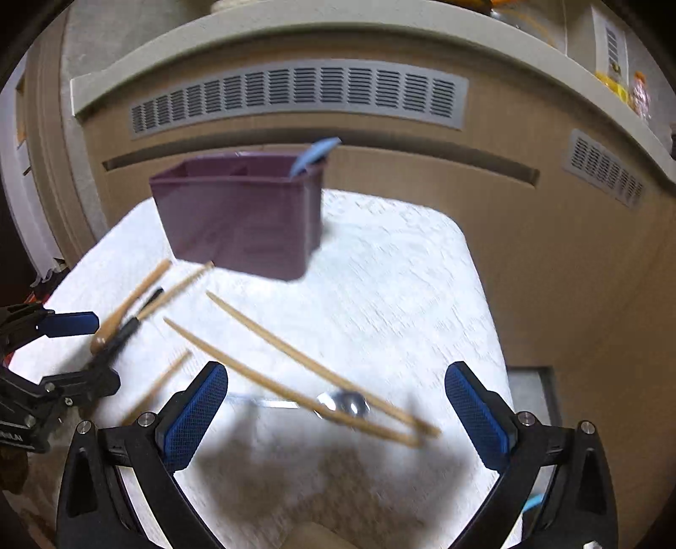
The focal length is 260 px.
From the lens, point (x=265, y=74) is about 26.7 centimetres away.
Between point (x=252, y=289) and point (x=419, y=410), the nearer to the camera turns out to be point (x=419, y=410).
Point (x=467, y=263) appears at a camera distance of 28.6 centimetres.
